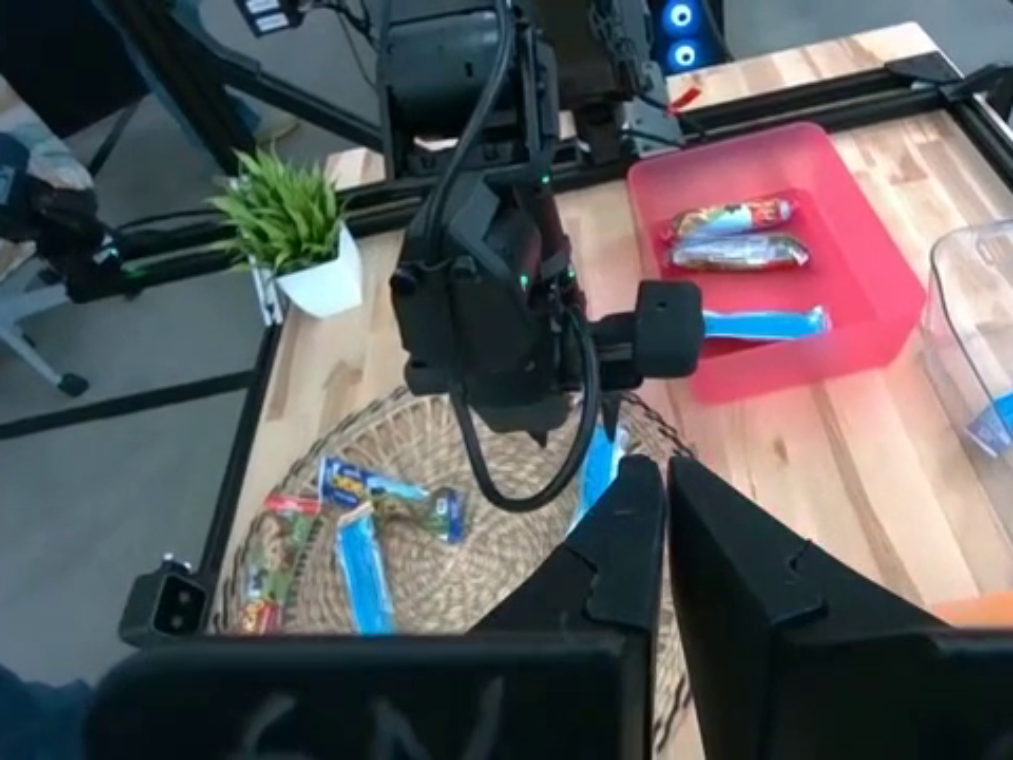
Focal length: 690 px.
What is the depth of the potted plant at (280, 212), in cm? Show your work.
True size ≈ 15.8 cm
Opposite edges: (255, 157), (326, 315)
Apparent size = sqrt((326 - 255)^2 + (315 - 157)^2) = 173 px
Depth = focal length * true size / apparent size = 690 * 15.8 / 173 = 63.0 cm
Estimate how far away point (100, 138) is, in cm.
285.5
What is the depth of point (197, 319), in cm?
201.7
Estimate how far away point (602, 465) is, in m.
0.497
